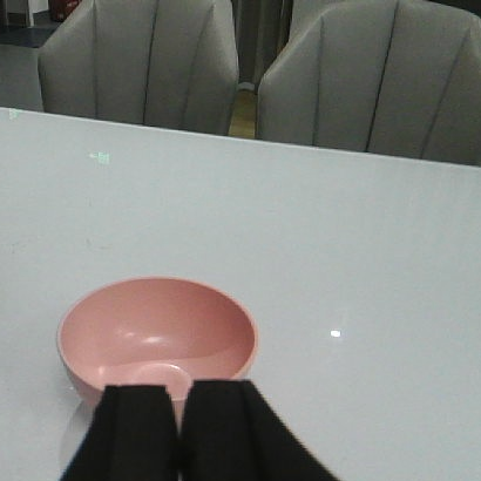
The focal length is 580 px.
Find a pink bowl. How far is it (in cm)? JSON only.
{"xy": [160, 331], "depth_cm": 44.5}
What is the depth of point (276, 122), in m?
1.169
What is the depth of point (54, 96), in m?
1.308
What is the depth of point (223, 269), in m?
0.568
